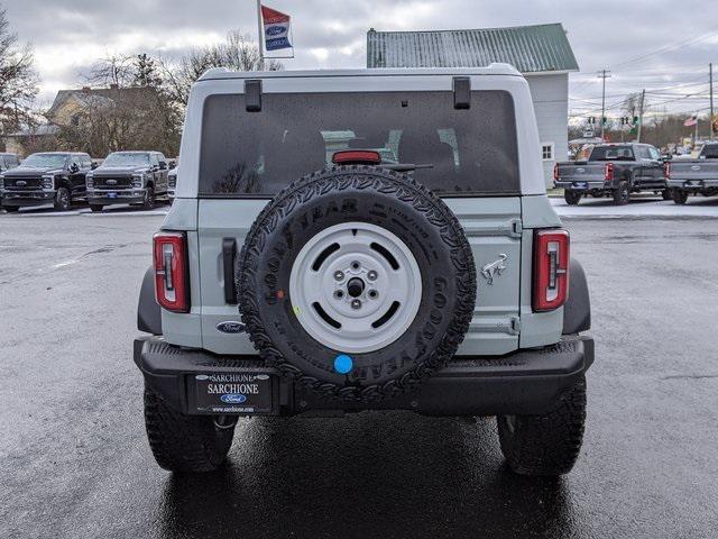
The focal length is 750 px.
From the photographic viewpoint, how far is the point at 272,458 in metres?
4.17

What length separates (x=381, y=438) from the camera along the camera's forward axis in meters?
4.47

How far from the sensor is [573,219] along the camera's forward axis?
19.6m

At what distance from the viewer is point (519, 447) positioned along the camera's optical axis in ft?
12.4

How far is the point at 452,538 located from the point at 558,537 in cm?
46

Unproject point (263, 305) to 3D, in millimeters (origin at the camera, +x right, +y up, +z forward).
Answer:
(-379, -144, 2971)

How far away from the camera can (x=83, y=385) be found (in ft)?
18.5

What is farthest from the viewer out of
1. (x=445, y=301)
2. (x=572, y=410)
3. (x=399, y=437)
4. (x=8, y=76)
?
(x=8, y=76)

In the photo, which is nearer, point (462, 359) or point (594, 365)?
point (462, 359)

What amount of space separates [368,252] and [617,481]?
76.8 inches

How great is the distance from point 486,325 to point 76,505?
7.02ft

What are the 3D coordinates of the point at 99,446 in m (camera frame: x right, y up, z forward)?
(-1.52, -1.03, 4.40)

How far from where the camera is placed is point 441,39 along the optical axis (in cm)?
4166

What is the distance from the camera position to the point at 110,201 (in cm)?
2420

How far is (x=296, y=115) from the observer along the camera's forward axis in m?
3.54

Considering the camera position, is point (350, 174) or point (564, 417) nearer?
point (350, 174)

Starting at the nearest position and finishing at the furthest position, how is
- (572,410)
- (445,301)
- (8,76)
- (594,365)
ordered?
(445,301) → (572,410) → (594,365) → (8,76)

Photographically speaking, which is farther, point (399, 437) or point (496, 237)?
point (399, 437)

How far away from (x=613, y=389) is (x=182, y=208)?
11.5 feet

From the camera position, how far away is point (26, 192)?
2438 cm

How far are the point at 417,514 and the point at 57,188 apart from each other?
24.1m

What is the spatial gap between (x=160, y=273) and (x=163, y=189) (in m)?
23.7

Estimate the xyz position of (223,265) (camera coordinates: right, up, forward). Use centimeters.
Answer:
(-60, 2, 333)
